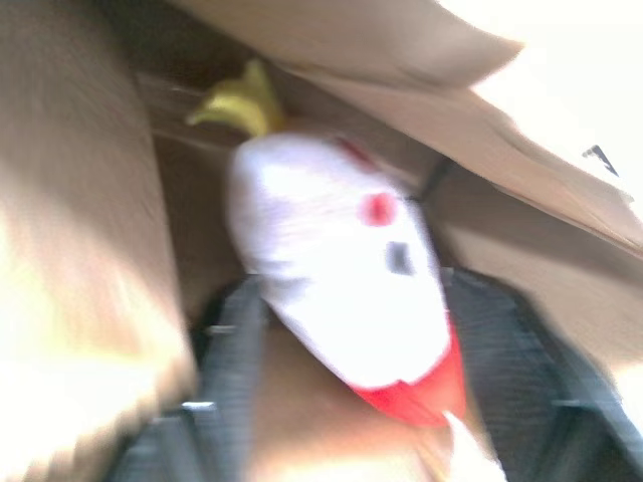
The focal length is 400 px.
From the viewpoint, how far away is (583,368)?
0.06 m

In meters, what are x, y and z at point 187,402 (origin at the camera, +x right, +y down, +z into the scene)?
(-0.019, 0.024, 0.059)

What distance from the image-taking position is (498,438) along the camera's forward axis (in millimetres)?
76

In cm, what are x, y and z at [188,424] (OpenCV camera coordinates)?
(-1.9, 2.8, 6.0)

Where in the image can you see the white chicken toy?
(337,287)

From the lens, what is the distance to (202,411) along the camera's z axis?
2.38 inches

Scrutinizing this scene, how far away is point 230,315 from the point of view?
71 millimetres

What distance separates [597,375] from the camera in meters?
0.06

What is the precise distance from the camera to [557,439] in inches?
2.59

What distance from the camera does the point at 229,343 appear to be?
0.07 metres

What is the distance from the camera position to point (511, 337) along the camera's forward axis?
73 mm
